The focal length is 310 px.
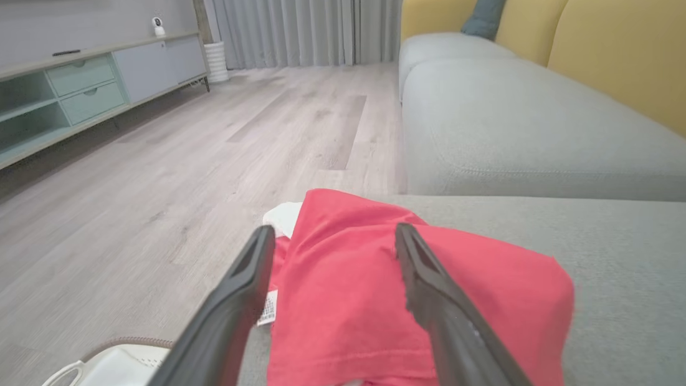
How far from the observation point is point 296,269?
24.5 centimetres

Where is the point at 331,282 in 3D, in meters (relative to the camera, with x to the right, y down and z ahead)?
(-0.009, 0.067, 0.225)

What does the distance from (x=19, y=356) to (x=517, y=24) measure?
243.3cm

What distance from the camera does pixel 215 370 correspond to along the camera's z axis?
0.190 ft

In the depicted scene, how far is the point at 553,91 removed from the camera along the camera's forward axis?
865 mm

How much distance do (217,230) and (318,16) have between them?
312.6 cm

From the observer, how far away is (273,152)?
152.2 centimetres

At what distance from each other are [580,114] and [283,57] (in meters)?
3.492

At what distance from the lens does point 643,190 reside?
536 millimetres

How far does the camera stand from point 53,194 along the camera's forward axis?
1291mm

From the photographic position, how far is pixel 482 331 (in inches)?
2.55

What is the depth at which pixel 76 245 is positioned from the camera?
3.194 ft

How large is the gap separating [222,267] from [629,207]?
2.878 ft

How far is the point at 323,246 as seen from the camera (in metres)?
0.250

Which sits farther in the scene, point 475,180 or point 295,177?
point 295,177

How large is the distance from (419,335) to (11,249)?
1447 mm

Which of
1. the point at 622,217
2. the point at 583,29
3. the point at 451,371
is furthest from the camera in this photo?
the point at 583,29

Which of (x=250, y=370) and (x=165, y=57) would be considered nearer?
(x=250, y=370)

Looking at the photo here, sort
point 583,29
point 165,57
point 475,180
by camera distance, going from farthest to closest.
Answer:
point 165,57
point 583,29
point 475,180

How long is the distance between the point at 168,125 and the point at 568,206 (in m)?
2.246

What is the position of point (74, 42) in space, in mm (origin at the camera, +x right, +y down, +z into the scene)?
(-1732, -979, 1874)

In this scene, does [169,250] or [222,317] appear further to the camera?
[169,250]

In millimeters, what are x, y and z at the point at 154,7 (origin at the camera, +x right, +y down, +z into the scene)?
(-1614, -1587, 2556)
